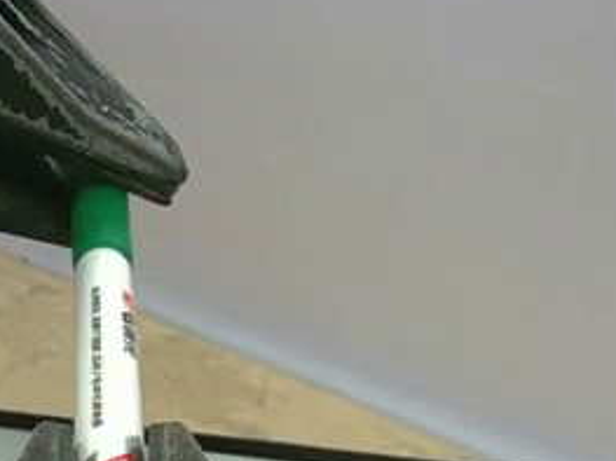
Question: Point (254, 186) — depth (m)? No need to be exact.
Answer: 0.74 metres

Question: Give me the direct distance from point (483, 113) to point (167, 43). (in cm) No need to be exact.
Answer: 24 centimetres

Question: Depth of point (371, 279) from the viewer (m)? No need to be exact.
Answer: 0.71 metres

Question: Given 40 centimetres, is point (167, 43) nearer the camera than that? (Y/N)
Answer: N

